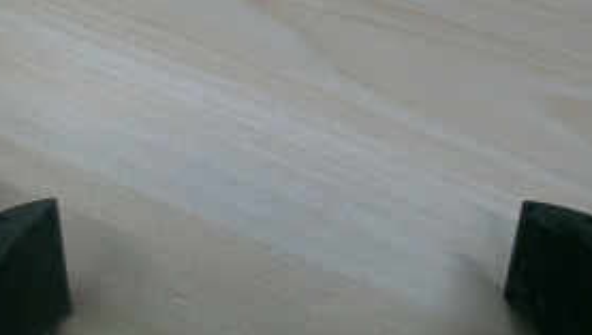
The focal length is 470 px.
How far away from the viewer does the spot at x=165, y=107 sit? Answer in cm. That's 11.7 centimeters.
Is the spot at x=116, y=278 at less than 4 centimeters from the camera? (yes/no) no
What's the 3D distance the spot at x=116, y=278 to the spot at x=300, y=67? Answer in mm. I'd say 72 millimeters.
